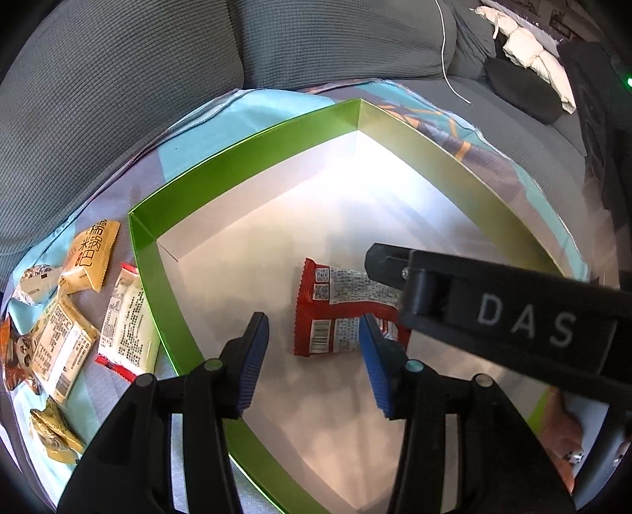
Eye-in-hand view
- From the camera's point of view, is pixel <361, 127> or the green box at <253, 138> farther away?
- Pixel <361, 127>, I'd say.
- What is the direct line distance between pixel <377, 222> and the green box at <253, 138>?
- My estimate is 4.6 inches.
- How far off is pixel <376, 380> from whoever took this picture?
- Roughly 3.2 inches.
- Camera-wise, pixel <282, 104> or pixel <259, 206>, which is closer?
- Looks like pixel <259, 206>.
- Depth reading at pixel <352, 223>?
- Approximately 7.7 inches.
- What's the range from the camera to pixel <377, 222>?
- 7.8 inches from the camera.
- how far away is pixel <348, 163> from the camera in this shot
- I'd estimate 8.9 inches.
